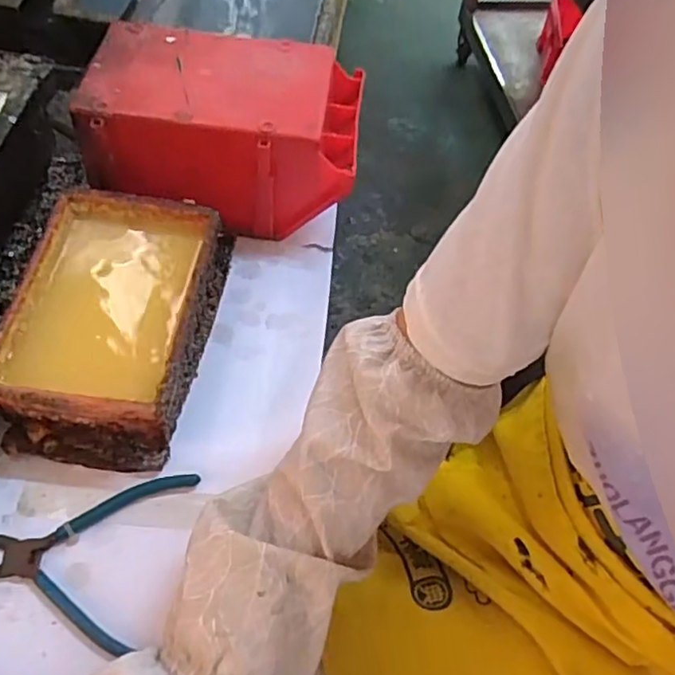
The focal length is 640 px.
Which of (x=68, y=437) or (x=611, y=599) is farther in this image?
(x=68, y=437)

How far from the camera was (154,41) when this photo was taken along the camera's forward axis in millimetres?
575

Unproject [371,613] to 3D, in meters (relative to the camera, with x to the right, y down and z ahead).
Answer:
(0.024, 0.195, 0.446)

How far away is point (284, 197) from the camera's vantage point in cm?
56.0

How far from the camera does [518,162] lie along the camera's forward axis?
0.28 metres

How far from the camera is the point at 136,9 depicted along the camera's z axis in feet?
2.17

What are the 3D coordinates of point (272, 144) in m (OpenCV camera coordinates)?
(-0.053, -0.157, 0.518)

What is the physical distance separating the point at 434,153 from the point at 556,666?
62.46 inches

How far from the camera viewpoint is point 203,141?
0.53 meters

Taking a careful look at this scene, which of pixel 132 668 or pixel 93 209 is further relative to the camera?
pixel 93 209

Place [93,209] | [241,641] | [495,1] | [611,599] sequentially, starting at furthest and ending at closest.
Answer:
[495,1] > [93,209] > [611,599] > [241,641]

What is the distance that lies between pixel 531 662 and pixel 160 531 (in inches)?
10.34

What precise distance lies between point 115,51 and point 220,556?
0.45 metres

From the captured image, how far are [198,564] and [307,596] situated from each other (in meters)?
0.06

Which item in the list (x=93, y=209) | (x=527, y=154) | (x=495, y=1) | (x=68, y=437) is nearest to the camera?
(x=527, y=154)

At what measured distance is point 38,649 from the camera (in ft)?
1.27

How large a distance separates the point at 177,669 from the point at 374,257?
1384 mm

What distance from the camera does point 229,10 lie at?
71.3 cm

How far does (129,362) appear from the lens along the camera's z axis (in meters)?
0.51

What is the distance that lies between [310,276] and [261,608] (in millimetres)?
318

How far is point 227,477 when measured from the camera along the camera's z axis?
18.22 inches

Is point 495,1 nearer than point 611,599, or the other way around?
point 611,599

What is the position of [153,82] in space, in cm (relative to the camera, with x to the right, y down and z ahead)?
(-15.5, -21.5, 53.5)
